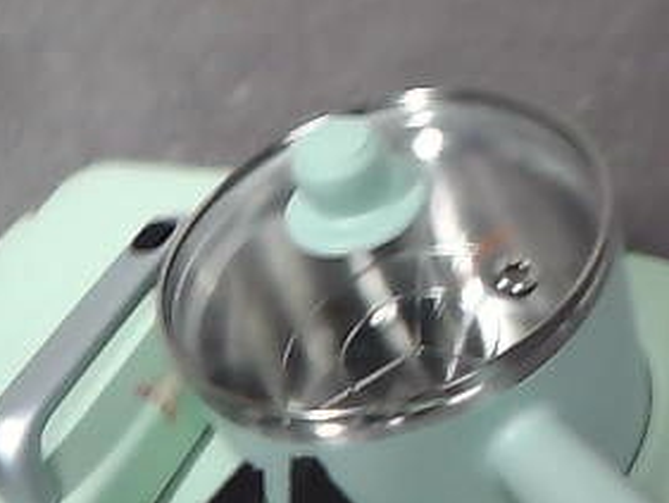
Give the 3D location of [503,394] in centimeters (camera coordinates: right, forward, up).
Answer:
(4.8, 31.1, -4.1)

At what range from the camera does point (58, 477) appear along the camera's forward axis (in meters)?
0.398

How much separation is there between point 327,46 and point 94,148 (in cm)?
18.6

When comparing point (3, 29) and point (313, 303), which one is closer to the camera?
point (313, 303)

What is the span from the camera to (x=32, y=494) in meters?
0.388

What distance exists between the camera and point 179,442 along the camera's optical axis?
0.429 meters

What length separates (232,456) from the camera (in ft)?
1.409

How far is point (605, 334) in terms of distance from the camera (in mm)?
335

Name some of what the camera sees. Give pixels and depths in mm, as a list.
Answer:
- lidded small steamer (410, 330): 357 mm

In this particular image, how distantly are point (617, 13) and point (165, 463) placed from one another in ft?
1.385

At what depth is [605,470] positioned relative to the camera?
30.1 centimetres

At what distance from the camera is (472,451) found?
0.318m

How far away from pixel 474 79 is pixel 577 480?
0.416m

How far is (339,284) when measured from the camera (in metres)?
0.380

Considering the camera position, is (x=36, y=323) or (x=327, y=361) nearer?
(x=327, y=361)

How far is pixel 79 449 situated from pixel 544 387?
0.185 m

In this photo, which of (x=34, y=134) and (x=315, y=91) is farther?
(x=34, y=134)

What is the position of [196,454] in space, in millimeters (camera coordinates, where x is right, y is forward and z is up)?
(-56, 436, -83)
